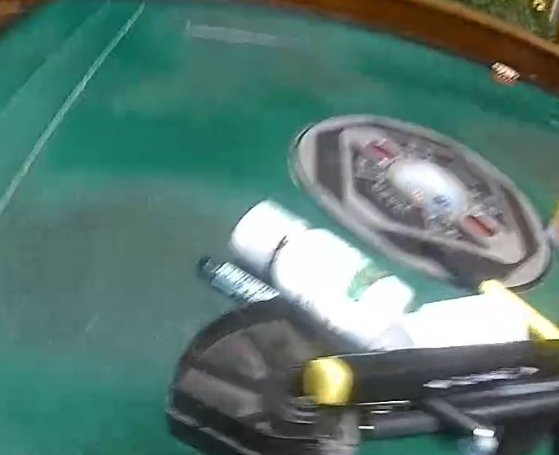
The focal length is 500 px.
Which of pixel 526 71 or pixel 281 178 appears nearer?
pixel 281 178

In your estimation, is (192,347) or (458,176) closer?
(192,347)

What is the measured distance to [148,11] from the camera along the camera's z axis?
0.555m

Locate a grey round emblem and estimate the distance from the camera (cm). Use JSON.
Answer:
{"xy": [420, 196], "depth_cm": 31.8}

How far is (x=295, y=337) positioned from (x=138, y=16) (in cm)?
48.7

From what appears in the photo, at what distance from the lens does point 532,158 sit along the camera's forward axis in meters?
0.438

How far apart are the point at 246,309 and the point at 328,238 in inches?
2.12

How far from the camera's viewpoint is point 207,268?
0.739ft

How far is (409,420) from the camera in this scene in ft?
0.554

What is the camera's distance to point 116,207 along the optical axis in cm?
24.8

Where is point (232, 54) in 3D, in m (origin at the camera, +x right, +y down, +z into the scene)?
(-0.038, -0.166, 0.460)

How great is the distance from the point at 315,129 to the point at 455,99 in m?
0.227

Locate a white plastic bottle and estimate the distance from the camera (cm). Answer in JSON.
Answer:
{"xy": [314, 262], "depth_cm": 20.1}

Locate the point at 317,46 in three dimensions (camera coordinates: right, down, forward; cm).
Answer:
(4.8, -20.2, 53.3)

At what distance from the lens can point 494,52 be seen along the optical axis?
1287 millimetres

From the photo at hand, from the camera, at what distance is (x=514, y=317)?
194mm

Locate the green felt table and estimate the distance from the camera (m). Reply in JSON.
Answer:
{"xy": [60, 229], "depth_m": 0.228}

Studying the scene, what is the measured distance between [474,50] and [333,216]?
1248mm

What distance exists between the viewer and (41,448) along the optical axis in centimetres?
14.1

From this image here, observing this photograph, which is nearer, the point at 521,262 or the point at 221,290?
the point at 221,290
